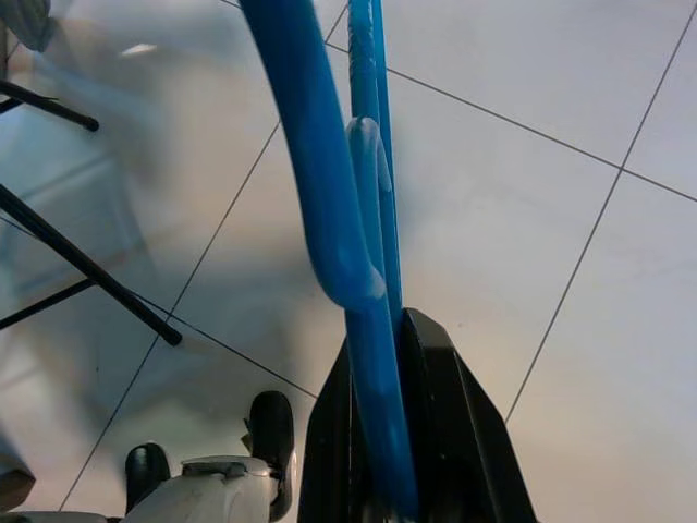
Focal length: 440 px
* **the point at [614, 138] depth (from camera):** 743 millimeters.
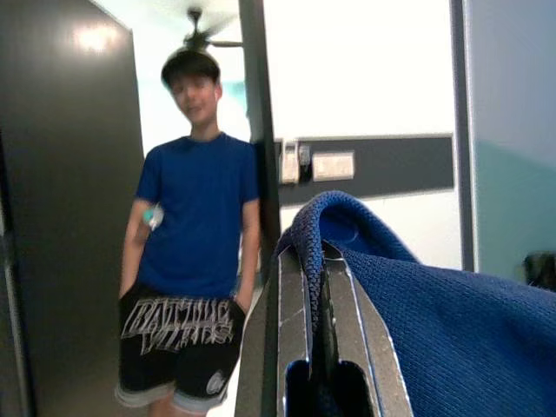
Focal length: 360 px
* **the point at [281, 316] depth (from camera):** 75 millimeters.
